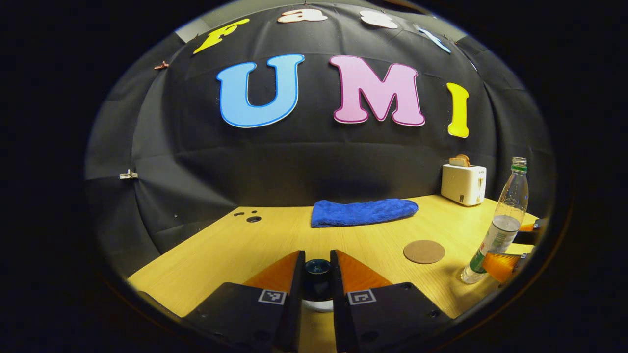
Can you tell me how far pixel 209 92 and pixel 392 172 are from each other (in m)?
0.784

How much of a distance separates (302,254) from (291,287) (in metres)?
0.063

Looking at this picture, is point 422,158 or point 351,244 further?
point 422,158

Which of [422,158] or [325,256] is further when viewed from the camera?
[422,158]

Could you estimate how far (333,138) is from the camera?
0.488m

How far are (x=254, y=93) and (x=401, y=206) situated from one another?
640mm

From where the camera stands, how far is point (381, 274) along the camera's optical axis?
20.1 cm

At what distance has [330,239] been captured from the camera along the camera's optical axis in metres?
0.368

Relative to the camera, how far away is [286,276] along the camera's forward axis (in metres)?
0.093

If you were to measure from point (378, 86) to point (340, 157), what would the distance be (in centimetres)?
32.2

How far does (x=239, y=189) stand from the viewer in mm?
573

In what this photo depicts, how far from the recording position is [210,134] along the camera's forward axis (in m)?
0.473

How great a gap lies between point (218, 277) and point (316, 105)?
581 mm

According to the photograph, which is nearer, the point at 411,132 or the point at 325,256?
the point at 325,256

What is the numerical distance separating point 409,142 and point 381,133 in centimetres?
12.0

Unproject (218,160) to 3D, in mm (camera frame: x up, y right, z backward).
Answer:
(77, -370, -515)

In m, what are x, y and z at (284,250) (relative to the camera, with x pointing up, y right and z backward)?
(-0.191, -0.068, -0.320)

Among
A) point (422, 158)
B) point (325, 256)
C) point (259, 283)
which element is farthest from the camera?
point (422, 158)

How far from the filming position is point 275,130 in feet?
1.585

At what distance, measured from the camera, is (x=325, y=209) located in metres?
0.530

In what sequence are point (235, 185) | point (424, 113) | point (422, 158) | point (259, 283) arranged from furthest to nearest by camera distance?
1. point (235, 185)
2. point (422, 158)
3. point (424, 113)
4. point (259, 283)

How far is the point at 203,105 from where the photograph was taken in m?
0.426

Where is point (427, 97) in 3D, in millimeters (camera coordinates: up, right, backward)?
(351, 434, -396)
